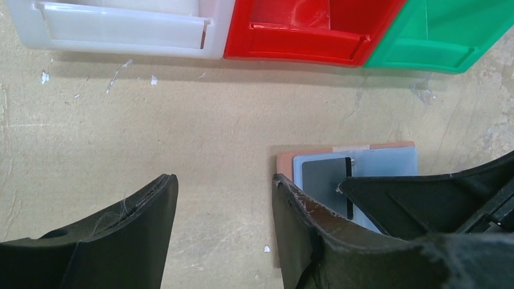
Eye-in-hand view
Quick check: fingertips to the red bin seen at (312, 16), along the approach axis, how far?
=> In the pointing direction, the distance still to close between the jaws and the red bin seen at (312, 16) is 16.6cm.
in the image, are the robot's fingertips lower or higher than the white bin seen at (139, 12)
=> The robot's fingertips are lower in the image.
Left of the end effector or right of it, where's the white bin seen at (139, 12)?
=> For alignment with the white bin seen at (139, 12), the direction of travel is left.
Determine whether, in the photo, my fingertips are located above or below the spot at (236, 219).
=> In the photo, the fingertips are above the spot at (236, 219).
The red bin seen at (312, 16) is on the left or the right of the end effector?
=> To bring the tool in line with the red bin seen at (312, 16), nudge it right.
